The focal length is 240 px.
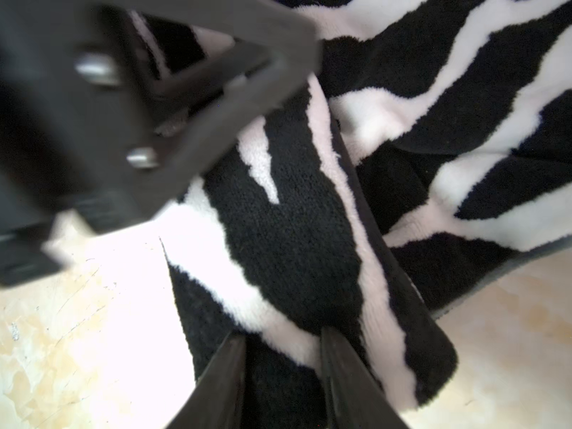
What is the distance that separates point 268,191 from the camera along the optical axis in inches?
4.04

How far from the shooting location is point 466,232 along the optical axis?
0.431 feet

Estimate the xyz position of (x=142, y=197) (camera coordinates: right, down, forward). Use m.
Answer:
(-0.046, -0.005, 0.076)

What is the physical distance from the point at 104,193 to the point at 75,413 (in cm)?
22.7

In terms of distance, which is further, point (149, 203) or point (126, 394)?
point (126, 394)

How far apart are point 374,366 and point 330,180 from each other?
0.069 m

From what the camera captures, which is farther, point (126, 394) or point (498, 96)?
point (126, 394)

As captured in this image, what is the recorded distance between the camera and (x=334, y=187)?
0.334 ft

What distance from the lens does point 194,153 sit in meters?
0.082

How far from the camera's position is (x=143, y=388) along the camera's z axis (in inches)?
7.01

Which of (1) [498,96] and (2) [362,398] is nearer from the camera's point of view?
(2) [362,398]

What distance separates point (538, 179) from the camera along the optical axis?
123 millimetres

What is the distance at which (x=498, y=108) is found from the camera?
0.433ft

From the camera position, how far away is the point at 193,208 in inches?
4.06

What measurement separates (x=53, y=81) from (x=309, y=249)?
0.086m

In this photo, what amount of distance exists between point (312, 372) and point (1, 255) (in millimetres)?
98

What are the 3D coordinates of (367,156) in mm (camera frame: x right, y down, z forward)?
(47, -31, 140)

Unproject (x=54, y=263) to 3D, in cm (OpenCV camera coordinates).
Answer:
(-6.6, 1.3, 6.7)

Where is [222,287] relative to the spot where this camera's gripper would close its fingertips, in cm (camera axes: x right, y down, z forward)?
(-2.3, -2.2, 0.2)

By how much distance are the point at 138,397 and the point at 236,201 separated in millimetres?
178

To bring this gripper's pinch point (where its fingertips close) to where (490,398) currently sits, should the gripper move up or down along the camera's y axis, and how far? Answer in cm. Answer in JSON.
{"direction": "down", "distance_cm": 4.1}

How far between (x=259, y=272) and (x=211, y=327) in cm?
2.7

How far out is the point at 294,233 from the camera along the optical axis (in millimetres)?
99

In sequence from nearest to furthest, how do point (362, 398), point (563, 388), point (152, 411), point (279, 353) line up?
1. point (362, 398)
2. point (279, 353)
3. point (563, 388)
4. point (152, 411)

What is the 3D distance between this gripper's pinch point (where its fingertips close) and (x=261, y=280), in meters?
0.026

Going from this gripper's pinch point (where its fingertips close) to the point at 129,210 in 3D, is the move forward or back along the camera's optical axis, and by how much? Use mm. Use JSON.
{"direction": "back", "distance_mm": 20}

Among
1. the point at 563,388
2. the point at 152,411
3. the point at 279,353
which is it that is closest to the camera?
the point at 279,353
